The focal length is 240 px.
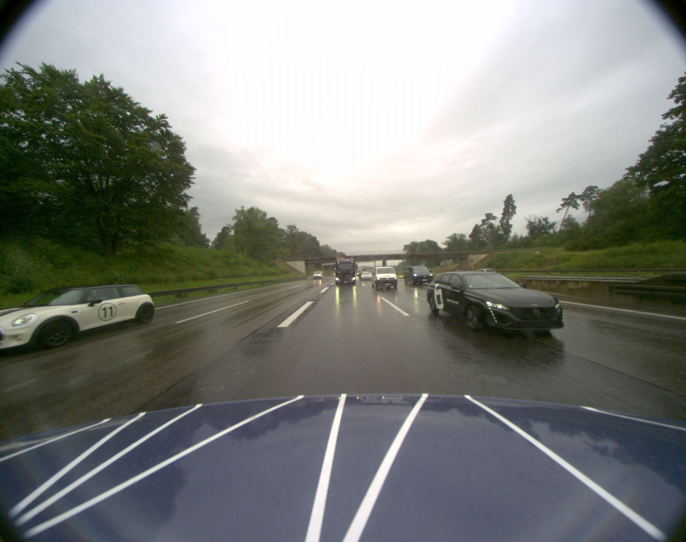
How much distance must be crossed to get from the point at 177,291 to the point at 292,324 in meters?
12.4

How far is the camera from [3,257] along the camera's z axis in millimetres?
11533

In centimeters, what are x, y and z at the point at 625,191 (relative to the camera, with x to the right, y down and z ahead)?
(5004, -1460, 4289)

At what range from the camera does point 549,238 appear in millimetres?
77829

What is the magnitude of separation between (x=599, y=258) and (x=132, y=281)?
5479cm

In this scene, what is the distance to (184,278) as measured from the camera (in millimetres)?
20980

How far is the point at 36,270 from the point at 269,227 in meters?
41.7

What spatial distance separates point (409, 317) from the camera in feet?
27.2

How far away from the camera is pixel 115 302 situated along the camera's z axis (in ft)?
24.1

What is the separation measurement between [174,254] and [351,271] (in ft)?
67.1

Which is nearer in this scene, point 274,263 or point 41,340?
point 41,340

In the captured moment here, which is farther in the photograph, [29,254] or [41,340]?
[29,254]

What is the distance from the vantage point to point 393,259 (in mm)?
75697

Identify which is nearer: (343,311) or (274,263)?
(343,311)

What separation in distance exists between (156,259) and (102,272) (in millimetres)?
8175

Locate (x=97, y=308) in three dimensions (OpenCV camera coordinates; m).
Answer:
(-6.64, 0.95, 6.47)

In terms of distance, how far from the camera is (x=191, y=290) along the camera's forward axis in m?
17.5

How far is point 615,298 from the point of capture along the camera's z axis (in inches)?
364

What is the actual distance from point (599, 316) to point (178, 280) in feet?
87.7

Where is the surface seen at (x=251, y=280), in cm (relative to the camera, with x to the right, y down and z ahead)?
(-1249, 95, 3224)

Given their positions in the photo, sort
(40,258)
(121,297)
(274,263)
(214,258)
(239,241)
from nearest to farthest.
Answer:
(121,297) → (40,258) → (214,258) → (239,241) → (274,263)

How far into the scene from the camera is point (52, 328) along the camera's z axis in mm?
5522

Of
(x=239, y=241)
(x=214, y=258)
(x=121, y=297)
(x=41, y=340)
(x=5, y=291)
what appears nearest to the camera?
(x=41, y=340)
